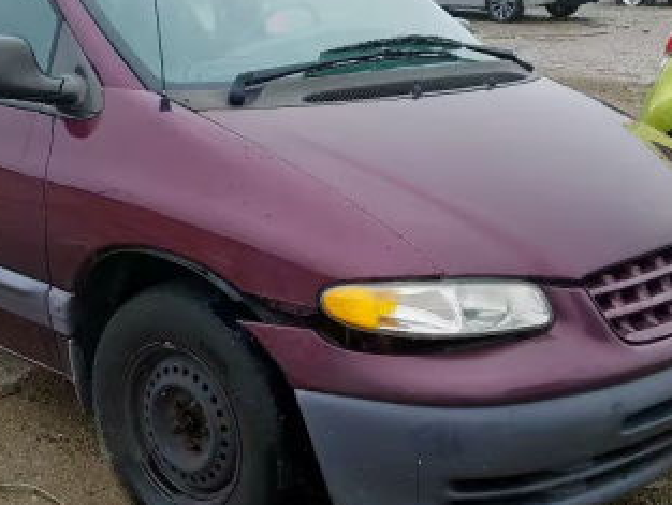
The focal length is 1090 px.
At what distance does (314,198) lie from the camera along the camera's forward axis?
2414 mm

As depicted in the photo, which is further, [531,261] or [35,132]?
[35,132]

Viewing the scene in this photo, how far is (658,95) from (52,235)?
12.1 feet

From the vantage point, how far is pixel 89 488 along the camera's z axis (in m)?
3.14

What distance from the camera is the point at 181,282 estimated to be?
2689mm

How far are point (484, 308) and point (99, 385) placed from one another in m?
1.11

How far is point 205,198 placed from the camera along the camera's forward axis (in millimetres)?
2523

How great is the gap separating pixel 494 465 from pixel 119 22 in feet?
4.96

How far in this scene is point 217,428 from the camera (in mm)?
2615

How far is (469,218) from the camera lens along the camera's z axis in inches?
95.6

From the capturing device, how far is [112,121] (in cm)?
274

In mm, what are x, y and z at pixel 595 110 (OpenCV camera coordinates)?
(756, -416, 3249)

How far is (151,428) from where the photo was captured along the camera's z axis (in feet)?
9.25

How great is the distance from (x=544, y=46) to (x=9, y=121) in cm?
1130

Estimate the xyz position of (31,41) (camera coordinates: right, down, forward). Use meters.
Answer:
(-0.86, -0.59, 2.99)

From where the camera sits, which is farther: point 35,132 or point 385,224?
point 35,132

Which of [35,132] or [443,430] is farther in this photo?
[35,132]

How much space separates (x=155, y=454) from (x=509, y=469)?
98 cm

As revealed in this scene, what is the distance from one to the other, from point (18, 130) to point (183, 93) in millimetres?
530

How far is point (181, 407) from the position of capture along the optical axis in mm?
2746

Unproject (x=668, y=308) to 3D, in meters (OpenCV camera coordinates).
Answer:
(0.76, 0.13, 2.60)
